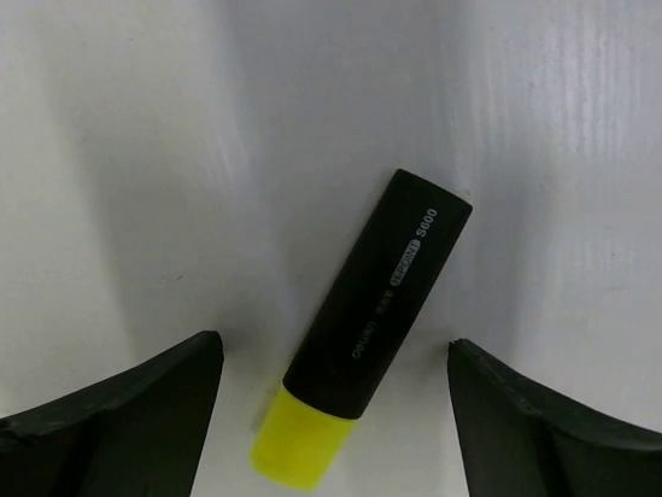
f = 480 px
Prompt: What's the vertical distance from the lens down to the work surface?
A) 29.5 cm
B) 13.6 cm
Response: B)

